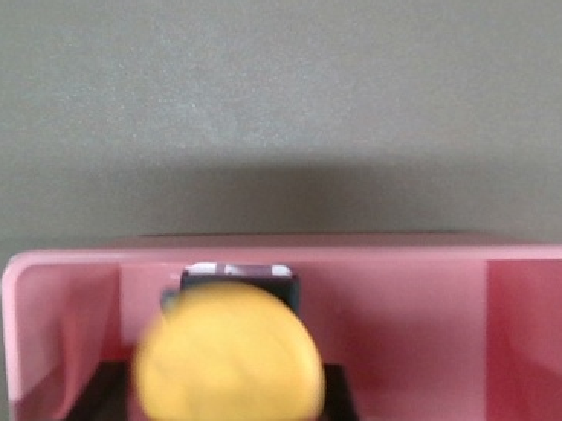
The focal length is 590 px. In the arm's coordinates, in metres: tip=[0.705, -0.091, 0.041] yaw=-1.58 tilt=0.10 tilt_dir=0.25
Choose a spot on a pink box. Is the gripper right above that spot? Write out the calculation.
Pink box: pixel (535, 333)
Spot straight below the gripper: (224, 397)
Gap right in the image ≈ 0.091 m
Gap up in the image ≈ 0.013 m
Image right, in the arm's axes = (cos(yaw), sin(yaw)) = (cos(-1.58), sin(-1.58)) = (-0.009, -1.000)
Image up, in the arm's axes = (-sin(yaw), cos(yaw)) = (1.000, -0.009)
Move = gap right * image right + gap up * image up = 0.091 * (-0.009, -1.000) + 0.013 * (1.000, -0.009) = (0.012, -0.091) m
Goal = tip + move = (0.705, -0.091) + (0.012, -0.091) = (0.717, -0.182) m
Length of the move = sqrt(0.012^2 + (-0.091)^2) = 0.092 m
Lined up (within 0.02 m)? 0.092 >= 0.02, so no
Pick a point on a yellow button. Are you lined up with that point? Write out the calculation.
Yellow button: pixel (229, 371)
Spot straight below the gripper: (224, 397)
Gap right in the image ≈ 0.004 m
Gap up in the image ≈ 0.019 m
Image right, in the arm's axes = (cos(yaw), sin(yaw)) = (cos(-1.58), sin(-1.58)) = (-0.009, -1.000)
Image up, in the arm's axes = (-sin(yaw), cos(yaw)) = (1.000, -0.009)
Move = gap right * image right + gap up * image up = 0.004 * (-0.009, -1.000) + 0.019 * (1.000, -0.009) = (0.019, -0.004) m
Goal = tip + move = (0.705, -0.091) + (0.019, -0.004) = (0.724, -0.095) m
Length of the move = sqrt(0.019^2 + (-0.004)^2) = 0.019 m
Lined up (within 0.02 m)? 0.019 < 0.02, so yes
